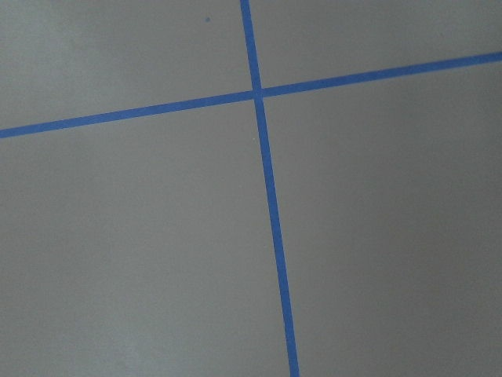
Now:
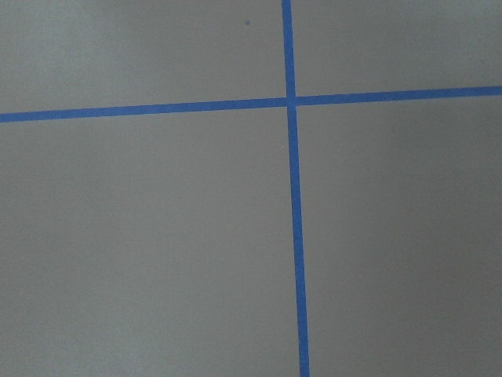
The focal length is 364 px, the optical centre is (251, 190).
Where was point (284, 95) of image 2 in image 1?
[250, 88]
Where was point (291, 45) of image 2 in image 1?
[253, 39]
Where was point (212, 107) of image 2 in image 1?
[183, 106]
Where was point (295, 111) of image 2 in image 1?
[262, 103]
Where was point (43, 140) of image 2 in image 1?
[30, 153]
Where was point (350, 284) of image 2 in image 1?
[328, 263]
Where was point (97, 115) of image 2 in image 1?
[77, 124]
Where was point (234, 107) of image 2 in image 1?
[204, 104]
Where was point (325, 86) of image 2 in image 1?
[289, 76]
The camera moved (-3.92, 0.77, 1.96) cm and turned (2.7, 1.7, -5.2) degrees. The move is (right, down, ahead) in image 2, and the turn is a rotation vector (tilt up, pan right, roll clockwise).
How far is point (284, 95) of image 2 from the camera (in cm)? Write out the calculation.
In image 1: (250, 88)
Lens distortion: small
Without the rotation = (250, 88) rotated by (-2.7, -1.7, 5.2) degrees = (248, 106)
Shift in x = 248 - 284 = -36 px
Pixels from centre = 248 - 251 = -3 px
Depth = (focal length * move right - pixels from centre * move ahead) / shift = (364 * (-3.92) - (-3) * 1.96) / (-36) = (-1426.88 - (-5.88)) / (-36) = -1421 / (-36) = 39.5 cm
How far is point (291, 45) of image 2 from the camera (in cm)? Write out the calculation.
In image 1: (253, 39)
Lens distortion: small
Without the rotation = (253, 39) rotated by (-2.7, -1.7, 5.2) degrees = (255, 59)
Shift in x = 255 - 291 = -36 px
Pixels from centre = 255 - 251 = 4 px
Depth = (focal length * move right - pixels from centre * move ahead) / shift = (364 * (-3.92) - 4 * 1.96) / (-36) = (-1426.88 - 7.84) / (-36) = -1434.72 / (-36) = 39.9 cm
